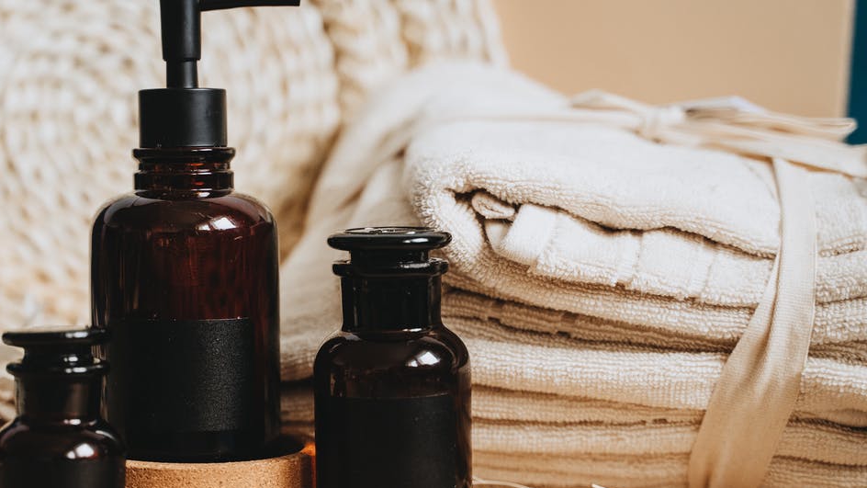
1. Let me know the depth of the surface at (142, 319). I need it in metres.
About 0.619 metres from the camera.
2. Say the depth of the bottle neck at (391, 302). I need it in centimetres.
I'd estimate 60.3 centimetres.
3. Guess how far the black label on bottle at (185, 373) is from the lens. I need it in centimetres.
Roughly 61.6 centimetres from the viewpoint.
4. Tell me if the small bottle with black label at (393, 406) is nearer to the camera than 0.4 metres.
no
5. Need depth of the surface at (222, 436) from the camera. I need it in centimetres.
62.4 centimetres.
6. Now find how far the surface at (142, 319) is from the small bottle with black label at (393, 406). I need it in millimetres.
It's about 103 millimetres.
